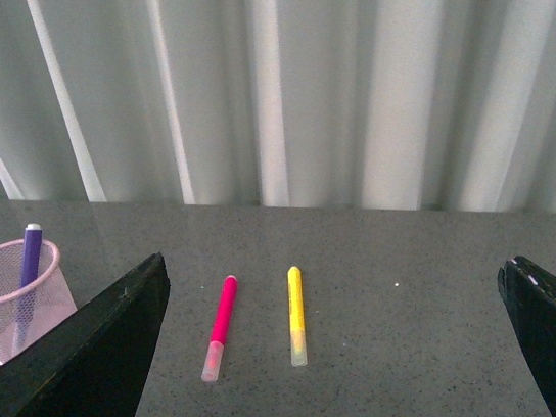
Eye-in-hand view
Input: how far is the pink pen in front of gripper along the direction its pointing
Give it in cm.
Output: About 20.5 centimetres
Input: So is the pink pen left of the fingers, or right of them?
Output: Left
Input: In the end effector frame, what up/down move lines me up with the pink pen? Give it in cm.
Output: Down by 28.6 centimetres
